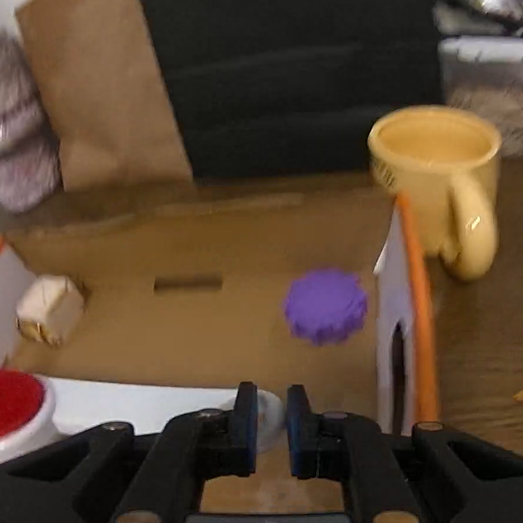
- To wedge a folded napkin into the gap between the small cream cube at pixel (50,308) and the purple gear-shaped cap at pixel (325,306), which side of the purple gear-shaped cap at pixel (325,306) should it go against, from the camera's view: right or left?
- Left.
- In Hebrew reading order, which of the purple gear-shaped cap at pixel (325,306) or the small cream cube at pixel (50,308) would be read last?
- The small cream cube.
